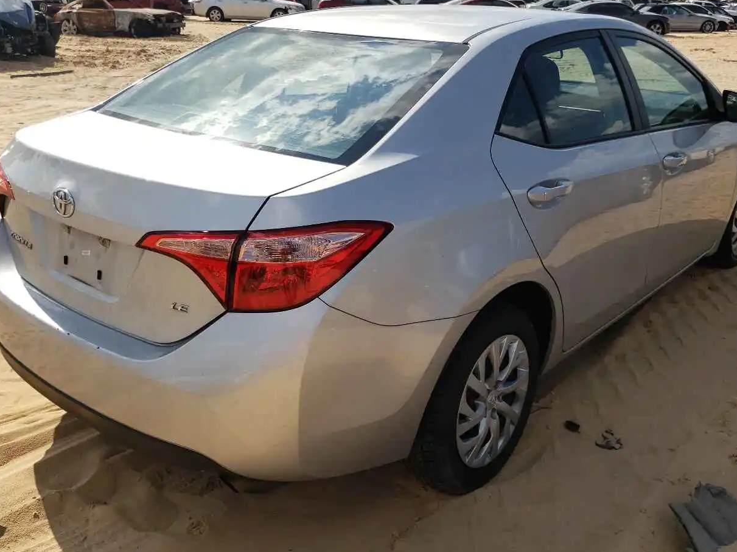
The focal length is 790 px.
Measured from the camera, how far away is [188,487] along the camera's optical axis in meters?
2.99

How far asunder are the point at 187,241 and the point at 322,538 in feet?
3.94

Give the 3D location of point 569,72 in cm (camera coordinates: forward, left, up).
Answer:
(340, -88, 89)

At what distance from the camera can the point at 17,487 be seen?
2995 mm

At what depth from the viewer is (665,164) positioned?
3690mm

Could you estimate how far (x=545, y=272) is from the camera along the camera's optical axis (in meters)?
2.91

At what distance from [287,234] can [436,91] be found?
2.92ft

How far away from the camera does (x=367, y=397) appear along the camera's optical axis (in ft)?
7.75

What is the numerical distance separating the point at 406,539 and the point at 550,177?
141 centimetres

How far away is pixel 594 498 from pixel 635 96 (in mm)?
1876

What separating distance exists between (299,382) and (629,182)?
1.92 m

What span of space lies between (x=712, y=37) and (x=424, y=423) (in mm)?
33000

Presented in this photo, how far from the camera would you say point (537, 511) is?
2879 millimetres

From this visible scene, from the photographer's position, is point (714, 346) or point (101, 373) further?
point (714, 346)

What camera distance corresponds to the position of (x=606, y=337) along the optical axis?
14.0ft

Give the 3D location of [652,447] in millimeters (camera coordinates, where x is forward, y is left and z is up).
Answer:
(3286, -1198, -722)

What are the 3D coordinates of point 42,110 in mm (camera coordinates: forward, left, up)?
(11189, 4544, 2316)

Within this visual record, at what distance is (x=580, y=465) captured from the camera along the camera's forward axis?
3.15 m

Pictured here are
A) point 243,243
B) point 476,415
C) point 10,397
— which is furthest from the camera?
point 10,397

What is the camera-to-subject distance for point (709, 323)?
4463 millimetres

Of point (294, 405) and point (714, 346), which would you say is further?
point (714, 346)

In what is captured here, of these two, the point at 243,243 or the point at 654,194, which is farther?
the point at 654,194

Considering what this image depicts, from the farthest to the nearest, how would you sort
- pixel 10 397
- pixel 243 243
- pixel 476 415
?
pixel 10 397 > pixel 476 415 > pixel 243 243
